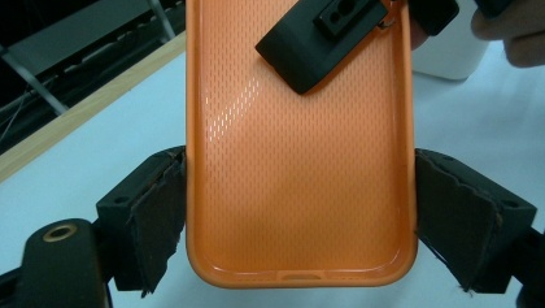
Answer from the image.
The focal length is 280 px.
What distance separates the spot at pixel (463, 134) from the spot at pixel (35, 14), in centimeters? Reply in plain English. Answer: In the real scene, the spot at pixel (463, 134) and the spot at pixel (35, 14) are separated by 189.3 cm, point to point.
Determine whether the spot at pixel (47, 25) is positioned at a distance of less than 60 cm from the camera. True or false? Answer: False.
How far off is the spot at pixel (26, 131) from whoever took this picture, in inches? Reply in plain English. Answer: The spot at pixel (26, 131) appears at a camera distance of 58.1 in.
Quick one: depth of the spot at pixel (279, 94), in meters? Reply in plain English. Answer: The spot at pixel (279, 94) appears at a camera distance of 0.098 m.
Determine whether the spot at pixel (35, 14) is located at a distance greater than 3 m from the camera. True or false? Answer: False.
